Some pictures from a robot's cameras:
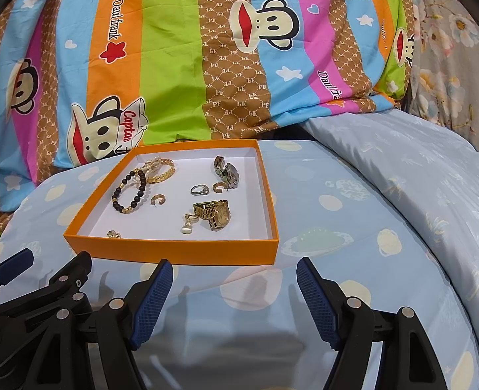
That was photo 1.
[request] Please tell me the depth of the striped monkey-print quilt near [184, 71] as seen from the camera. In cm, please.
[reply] 38.1 centimetres.
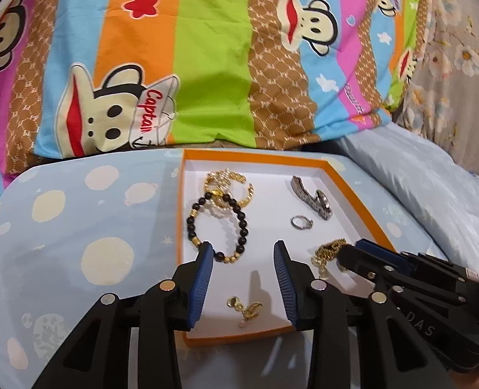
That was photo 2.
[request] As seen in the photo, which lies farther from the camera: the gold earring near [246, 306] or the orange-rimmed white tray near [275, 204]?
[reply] The orange-rimmed white tray.
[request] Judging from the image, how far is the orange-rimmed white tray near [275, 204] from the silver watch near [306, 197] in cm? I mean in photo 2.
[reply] 4.3 centimetres.
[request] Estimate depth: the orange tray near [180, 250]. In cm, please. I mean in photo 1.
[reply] 15.1 centimetres.
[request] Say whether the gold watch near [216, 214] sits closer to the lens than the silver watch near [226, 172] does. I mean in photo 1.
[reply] Yes.
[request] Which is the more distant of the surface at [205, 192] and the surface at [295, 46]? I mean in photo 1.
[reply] The surface at [295, 46].
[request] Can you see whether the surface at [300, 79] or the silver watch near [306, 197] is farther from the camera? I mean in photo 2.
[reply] The surface at [300, 79].
